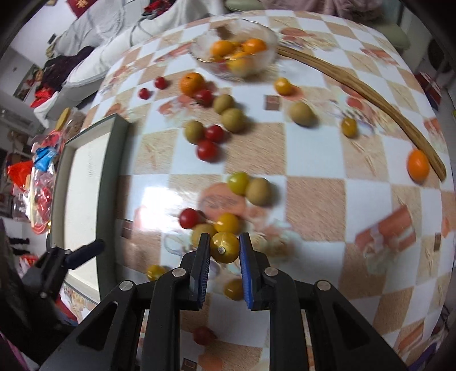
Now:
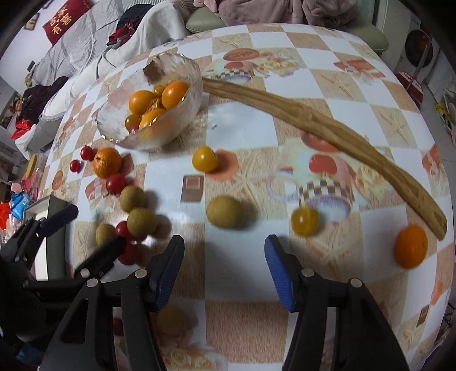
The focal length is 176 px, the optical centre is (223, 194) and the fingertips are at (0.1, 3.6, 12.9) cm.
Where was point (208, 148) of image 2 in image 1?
[285, 79]
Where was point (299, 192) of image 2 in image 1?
[342, 114]
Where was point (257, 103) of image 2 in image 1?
[311, 62]
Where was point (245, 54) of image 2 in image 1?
[296, 32]
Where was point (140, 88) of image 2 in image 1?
[218, 40]
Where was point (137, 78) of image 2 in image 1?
[207, 35]
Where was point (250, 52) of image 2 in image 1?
[299, 31]
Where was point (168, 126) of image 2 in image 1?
[250, 64]
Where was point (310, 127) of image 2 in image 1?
[346, 81]
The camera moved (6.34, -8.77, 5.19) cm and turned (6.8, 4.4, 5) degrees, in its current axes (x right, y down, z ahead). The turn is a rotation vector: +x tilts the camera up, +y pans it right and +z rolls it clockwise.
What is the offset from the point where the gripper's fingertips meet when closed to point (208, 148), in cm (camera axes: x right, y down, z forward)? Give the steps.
Match in image 1: (285, 79)
Lens distortion: too large to triangulate
Estimated depth ≈ 13.9 cm
Right of the camera = (x − centre x) × depth / focal length = (208 − 223) × 13.9 / 176 = -1.2 cm
Down from the camera = (y − centre y) × depth / focal length = (148 − 194) × 13.9 / 176 = -3.6 cm
Offset = (right, down, depth) − fingertips = (-1.2, -3.6, 13.9) − (0.1, 3.6, 12.9) = (-1.3, -7.2, 1.0) cm
If I closed now, would that point be between the fingertips? no
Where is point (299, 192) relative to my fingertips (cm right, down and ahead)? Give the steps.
Match in image 1: (342, 114)
Lens distortion: too large to triangulate
Estimated depth ≈ 13.1 cm
Right of the camera ≈ 6.1 cm
Down from the camera ≈ -0.2 cm
Offset = (right, down, depth) − fingertips = (6.1, -0.2, 13.1) − (0.1, 3.6, 12.9) = (6.0, -3.8, 0.2) cm
If I closed now, would that point be between the fingertips? no
